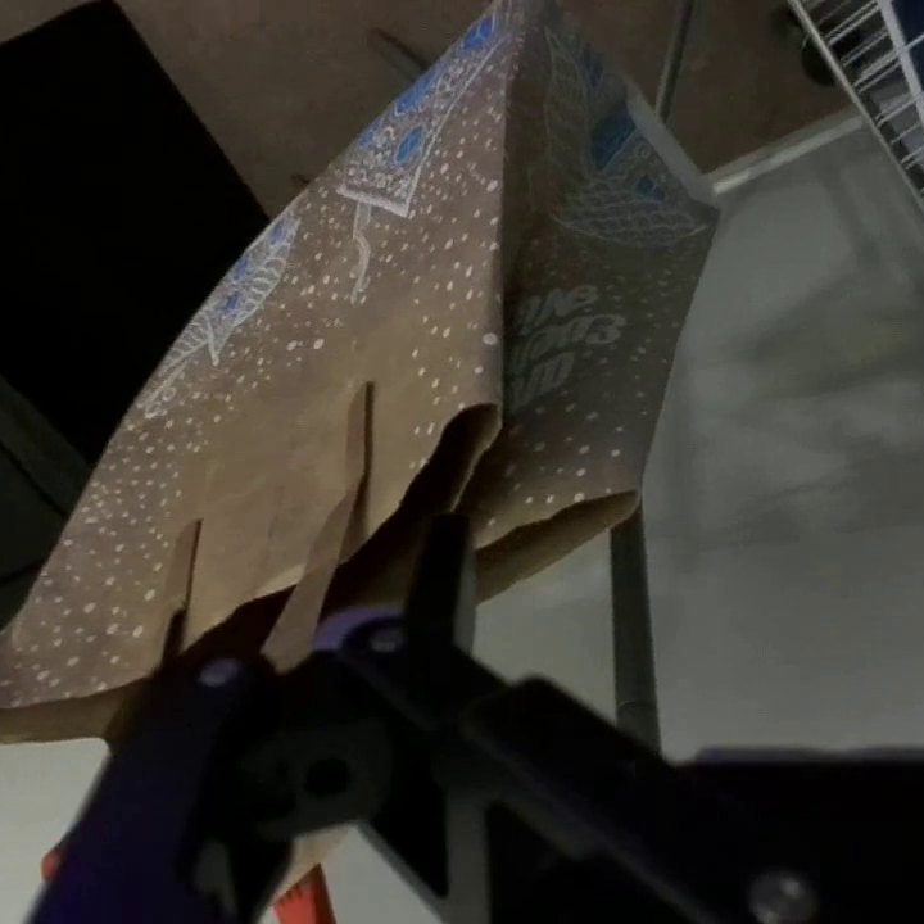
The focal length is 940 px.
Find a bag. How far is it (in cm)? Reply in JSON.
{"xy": [413, 370], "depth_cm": 33.2}
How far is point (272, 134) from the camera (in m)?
1.65
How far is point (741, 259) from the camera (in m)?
1.30
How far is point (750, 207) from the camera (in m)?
1.40
